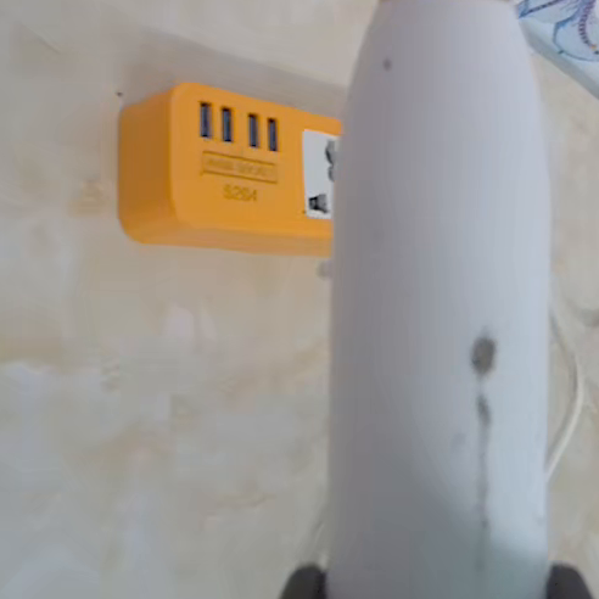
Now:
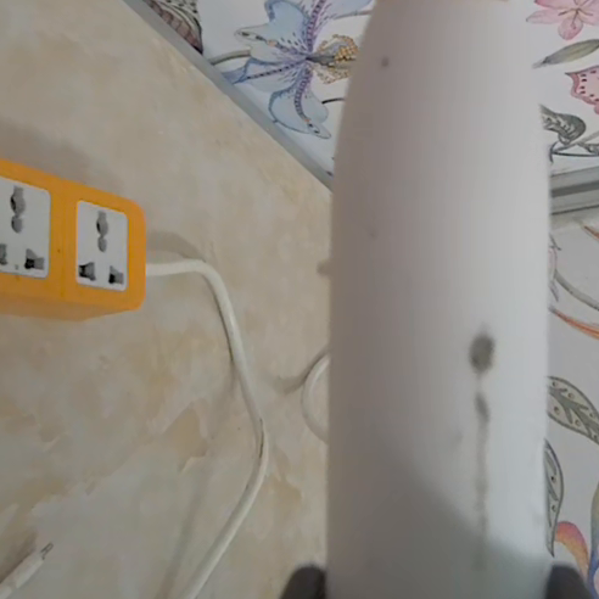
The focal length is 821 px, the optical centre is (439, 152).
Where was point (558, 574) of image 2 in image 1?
on the gripper
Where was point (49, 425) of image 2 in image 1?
hidden
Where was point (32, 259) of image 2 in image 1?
hidden
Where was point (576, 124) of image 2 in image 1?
out of view
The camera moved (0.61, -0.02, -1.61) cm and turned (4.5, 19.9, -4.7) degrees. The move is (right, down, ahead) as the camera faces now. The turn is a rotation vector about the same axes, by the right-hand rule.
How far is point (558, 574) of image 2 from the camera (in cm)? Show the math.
Same point in image 1: it moves with the camera, so can't triangulate
Estimated depth ≈ 9.2 cm
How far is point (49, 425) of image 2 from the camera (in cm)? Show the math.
Same point in image 1: hidden, so can't triangulate
Estimated depth ≈ 35.8 cm
